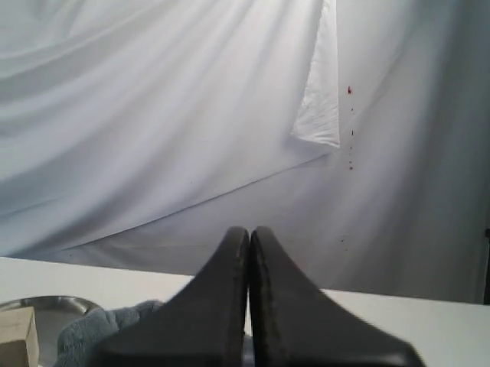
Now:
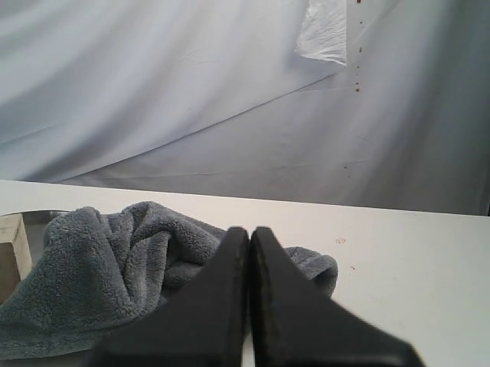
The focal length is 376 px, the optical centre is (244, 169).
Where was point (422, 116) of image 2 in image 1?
[412, 194]
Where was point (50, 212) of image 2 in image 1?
[59, 298]
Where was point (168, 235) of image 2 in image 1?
hidden
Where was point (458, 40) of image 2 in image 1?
[442, 126]
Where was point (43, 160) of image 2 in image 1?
[47, 229]
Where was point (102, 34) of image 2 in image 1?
[114, 114]
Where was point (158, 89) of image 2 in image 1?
[162, 164]
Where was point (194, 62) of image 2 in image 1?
[198, 140]
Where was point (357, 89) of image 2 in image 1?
[351, 167]
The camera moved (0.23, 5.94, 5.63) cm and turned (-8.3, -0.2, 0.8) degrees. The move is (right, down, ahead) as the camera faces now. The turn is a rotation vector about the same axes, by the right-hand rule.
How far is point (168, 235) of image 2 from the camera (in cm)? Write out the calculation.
Same point in image 1: hidden, so can't triangulate
Depth by eye ~ 40.8 cm
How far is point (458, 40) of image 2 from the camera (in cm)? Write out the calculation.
Same point in image 1: (442, 126)
Lens distortion: small
Without the rotation = (442, 126) rotated by (8.3, 0.2, -0.8) degrees = (448, 66)
Parallax in y = 66 - 40 = 26 px
Pixels from centre = 66 - 169 = -103 px
Depth = (focal length * move down - pixels from centre * move ahead) / parallax = (376 * 5.94 - (-103) * 5.63) / 26 = (2233.44 - (-579.89)) / 26 = 2813.33 / 26 = 108.2 cm
